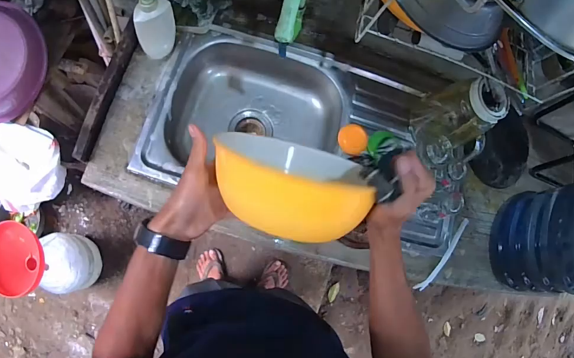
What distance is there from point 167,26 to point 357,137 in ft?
1.55

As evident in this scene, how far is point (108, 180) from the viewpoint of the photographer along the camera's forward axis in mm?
709

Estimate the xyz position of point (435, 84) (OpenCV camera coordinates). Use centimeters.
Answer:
(39.7, -23.8, 87.7)

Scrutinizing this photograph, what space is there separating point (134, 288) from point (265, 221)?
0.17 metres

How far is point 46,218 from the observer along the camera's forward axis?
1.43 m

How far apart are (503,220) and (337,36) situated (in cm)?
62.7

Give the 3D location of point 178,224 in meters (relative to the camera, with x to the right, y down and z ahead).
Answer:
(-0.120, 0.053, 0.396)

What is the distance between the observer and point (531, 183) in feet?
2.82

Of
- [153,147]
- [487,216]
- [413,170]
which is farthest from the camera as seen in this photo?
[487,216]

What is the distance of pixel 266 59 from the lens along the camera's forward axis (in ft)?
2.98

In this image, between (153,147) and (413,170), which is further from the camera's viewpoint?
(153,147)

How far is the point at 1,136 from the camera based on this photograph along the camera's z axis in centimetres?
95.3

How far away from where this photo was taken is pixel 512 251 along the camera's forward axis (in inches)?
28.63

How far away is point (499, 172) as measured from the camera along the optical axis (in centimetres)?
79.1

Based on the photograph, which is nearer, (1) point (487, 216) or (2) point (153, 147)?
(2) point (153, 147)

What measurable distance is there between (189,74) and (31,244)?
2.617 feet

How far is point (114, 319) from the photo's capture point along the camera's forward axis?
0.37 m

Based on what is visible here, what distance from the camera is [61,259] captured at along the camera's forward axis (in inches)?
45.29

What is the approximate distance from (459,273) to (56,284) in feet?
4.27

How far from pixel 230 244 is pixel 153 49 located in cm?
86.4

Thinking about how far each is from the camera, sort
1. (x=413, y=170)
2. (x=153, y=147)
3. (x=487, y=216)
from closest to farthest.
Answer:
(x=413, y=170) → (x=153, y=147) → (x=487, y=216)

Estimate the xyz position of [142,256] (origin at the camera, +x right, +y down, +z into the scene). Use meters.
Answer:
(-0.160, 0.091, 0.383)
